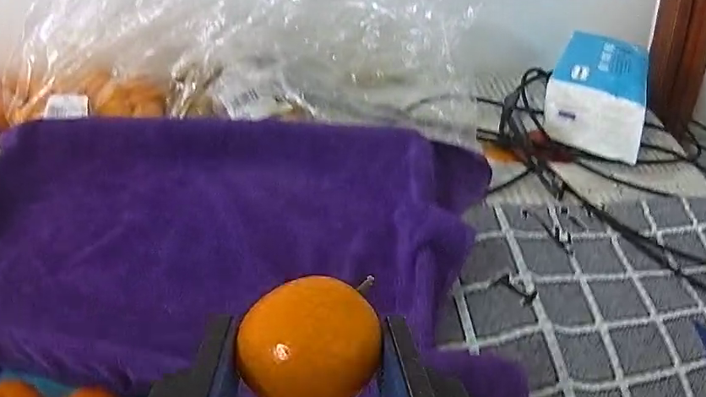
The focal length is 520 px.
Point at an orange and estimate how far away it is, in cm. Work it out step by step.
Position in the image: (309, 345)
Edges: (254, 392), (365, 300)
Apparent size = √((365 − 254)² + (392 − 300)²) = 144 px
True size ≈ 3.0 cm
Depth = focal length × true size ÷ apparent size = 520 × 3.0 ÷ 144 = 10.8 cm
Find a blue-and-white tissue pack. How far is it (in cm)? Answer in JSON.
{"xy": [595, 89], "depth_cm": 36.4}
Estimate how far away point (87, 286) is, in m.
0.304
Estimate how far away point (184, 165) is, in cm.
39.0
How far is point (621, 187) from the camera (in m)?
0.359
